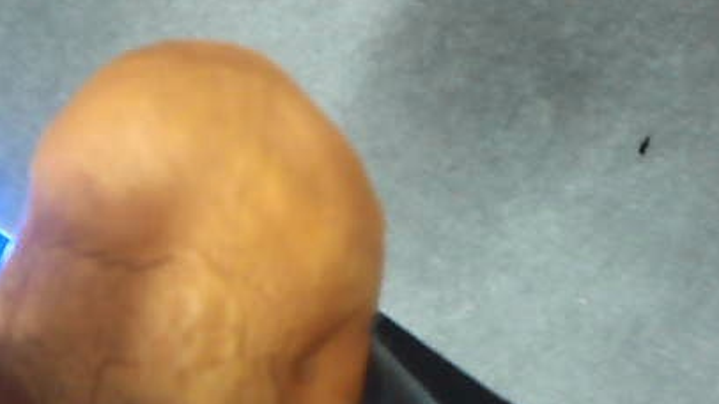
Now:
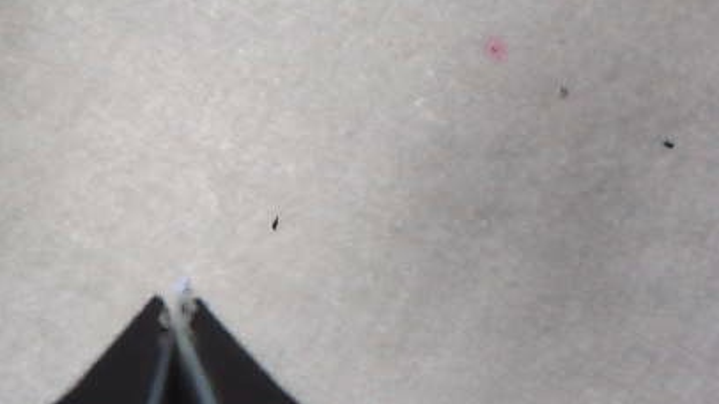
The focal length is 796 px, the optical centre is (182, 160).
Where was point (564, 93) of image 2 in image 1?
out of view
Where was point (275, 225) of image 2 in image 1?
[639, 147]
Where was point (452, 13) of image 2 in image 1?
out of view
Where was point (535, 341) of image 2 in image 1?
out of view
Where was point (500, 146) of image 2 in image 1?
out of view
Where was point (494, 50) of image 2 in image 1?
out of view
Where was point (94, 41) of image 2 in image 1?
out of view
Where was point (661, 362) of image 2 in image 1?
out of view
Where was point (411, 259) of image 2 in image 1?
out of view
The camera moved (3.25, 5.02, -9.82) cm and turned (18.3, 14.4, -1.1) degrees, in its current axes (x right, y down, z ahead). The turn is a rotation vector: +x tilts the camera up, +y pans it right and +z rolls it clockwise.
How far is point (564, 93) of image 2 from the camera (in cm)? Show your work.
Same point in image 1: out of view, so can't triangulate
Depth by eye ~ 37.4 cm
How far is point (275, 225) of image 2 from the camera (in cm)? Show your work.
Same point in image 1: (639, 147)
Lens distortion: small
Corrected for the turn = (639, 147) rotated by (-18.3, -14.4, 1.1) degrees = (413, 404)
Disparity in y = 404 - 225 = 179 px
Pixels from centre = 404 - 160 = 244 px
Depth = (focal length * move down - pixels from centre * move ahead) / disparity = (796 * 5.02 - 244 * (-9.82)) / 179 = (3995.92 - (-2396.08)) / 179 = 6392 / 179 = 35.7 cm
